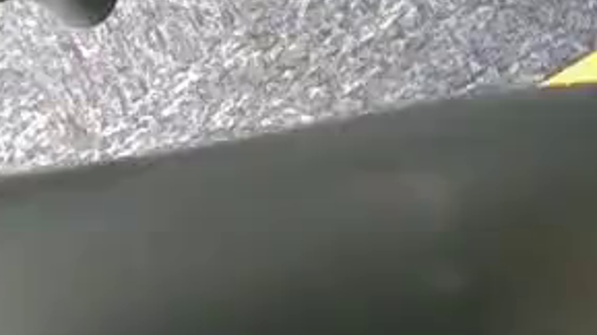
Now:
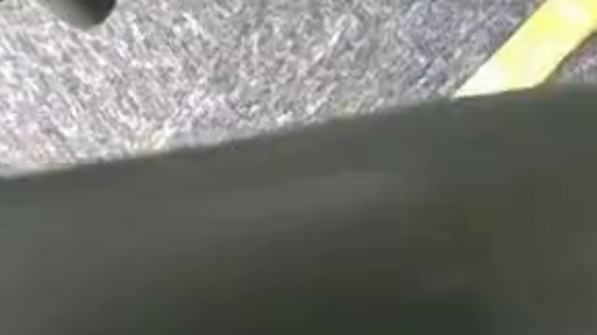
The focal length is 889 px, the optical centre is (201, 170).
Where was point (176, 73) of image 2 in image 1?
[213, 19]
